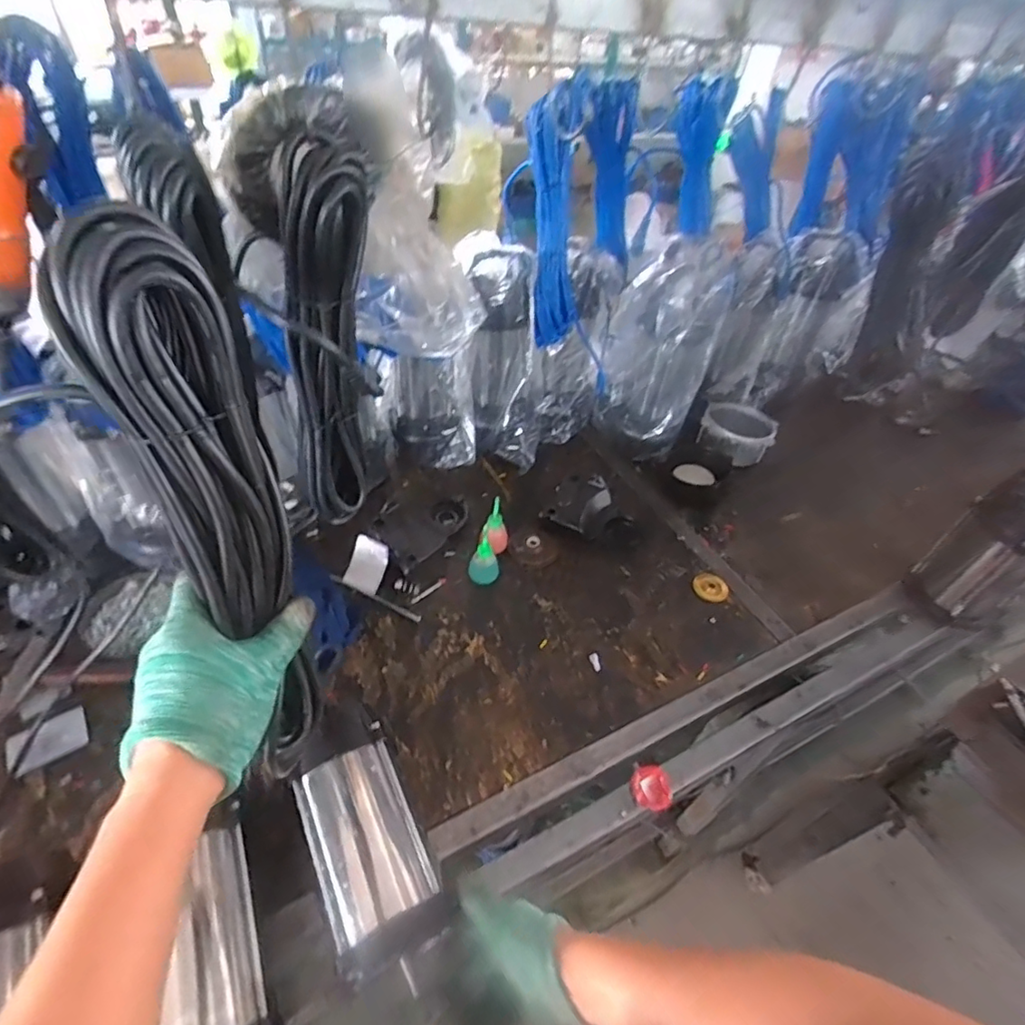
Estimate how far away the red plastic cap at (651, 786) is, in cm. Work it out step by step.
Endpoints: (654, 764), (654, 813)
Actual span ≈ 6.4 cm
Span in the image = 813 - 764 = 49 px
Focal length ≈ 550 px
Depth = focal length × actual span / span in the image = 550 × 6.4 / 49 = 71.8 cm
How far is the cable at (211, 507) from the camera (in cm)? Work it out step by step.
Endpoints: (69, 215), (317, 715)
Actual span ≈ 34.3 cm
Span in the image = √((317 - 69)² + (715 - 215)²) = 558 px
Depth = focal length × actual span / span in the image = 550 × 34.3 / 558 = 33.8 cm
